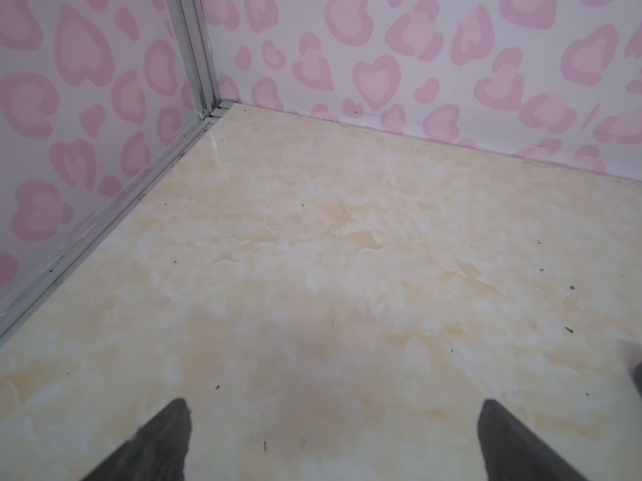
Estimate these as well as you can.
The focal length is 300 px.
am i right that the point at <0, 398> is further from camera than the point at <38, 291>
A) No
B) Yes
A
How far is the point at <38, 291> to the point at <624, 46>?
A) 17.0 in
B) 28.7 in
B
If you measured straight from the point at <587, 223> to the point at <599, 334> with a ruler, what would you get?
A) 60.8 in
B) 13.1 in
C) 6.1 in
D) 28.2 in
C
Which is nearer in depth, the point at <599, 334> or the point at <275, 83>?
A) the point at <599, 334>
B) the point at <275, 83>
A
The point at <0, 398> from the point at <592, 1>, distance?
A) 26.4 in
B) 12.2 in
A
